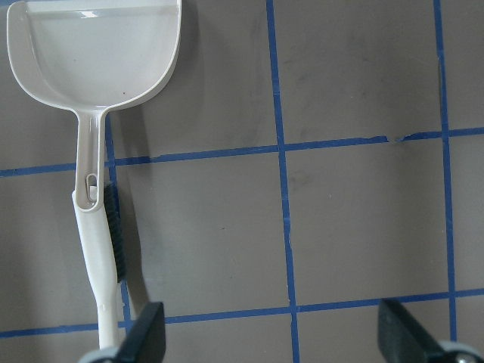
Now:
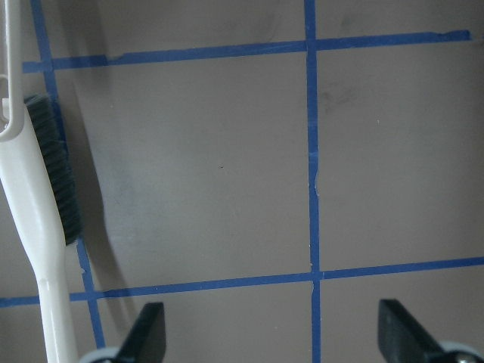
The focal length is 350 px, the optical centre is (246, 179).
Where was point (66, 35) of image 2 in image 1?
[125, 145]
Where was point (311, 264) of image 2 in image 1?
[289, 300]
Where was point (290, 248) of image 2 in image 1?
[273, 287]
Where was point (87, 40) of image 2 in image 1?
[138, 147]
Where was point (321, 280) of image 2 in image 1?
[297, 313]
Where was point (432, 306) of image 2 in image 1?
hidden
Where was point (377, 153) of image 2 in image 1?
[331, 218]
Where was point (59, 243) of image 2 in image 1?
[113, 280]
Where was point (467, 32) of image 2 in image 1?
[385, 137]
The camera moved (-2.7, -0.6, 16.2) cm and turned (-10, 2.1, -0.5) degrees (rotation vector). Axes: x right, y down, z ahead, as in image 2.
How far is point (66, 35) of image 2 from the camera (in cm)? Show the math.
In image 1: (125, 145)
Lens distortion: small
Without the rotation = (125, 145) rotated by (10, -2.1, 0.5) degrees = (107, 80)
Disparity in y = 80 − 35 = 45 px
Pixels from centre = 80 − 179 = -99 px
Depth = (focal length × move down − pixels from centre × move ahead) ÷ disparity = (350 × (-0.6) − (-99) × 16.2) ÷ 45 = (-210 − (-1603.8)) ÷ 45 = 1393.8 ÷ 45 = 31.0 cm
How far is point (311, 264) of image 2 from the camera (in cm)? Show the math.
In image 1: (289, 300)
Lens distortion: small
Without the rotation = (289, 300) rotated by (10, -2.1, 0.5) degrees = (274, 235)
Disparity in x = 274 − 311 = -37 px
Pixels from centre = 274 − 246 = 28 px
Depth = (focal length × move right − pixels from centre × move ahead) ÷ disparity = (350 × (-2.7) − 28 × 16.2) ÷ (-37) = (-945 − 453.6) ÷ (-37) = -1398.6 ÷ (-37) = 37.8 cm
